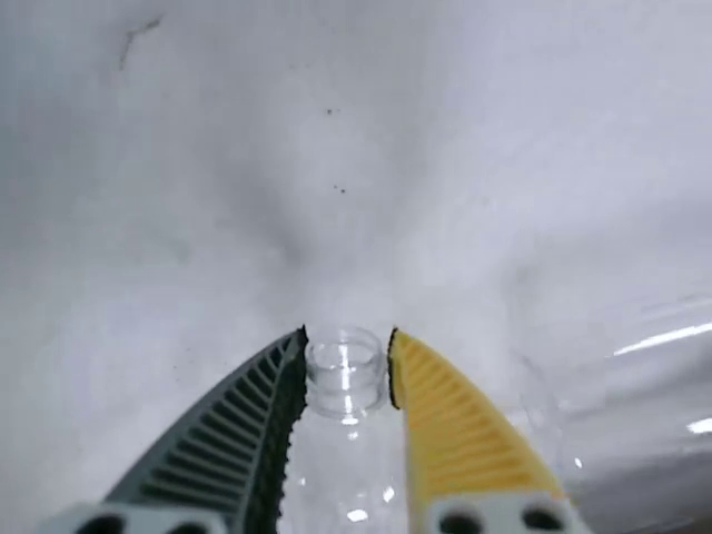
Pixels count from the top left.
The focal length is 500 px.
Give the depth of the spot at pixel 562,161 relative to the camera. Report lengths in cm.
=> 13.8 cm
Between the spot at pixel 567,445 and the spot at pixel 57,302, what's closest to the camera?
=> the spot at pixel 57,302
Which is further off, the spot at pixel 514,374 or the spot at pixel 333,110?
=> the spot at pixel 514,374
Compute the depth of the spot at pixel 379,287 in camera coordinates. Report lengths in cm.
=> 14.6 cm
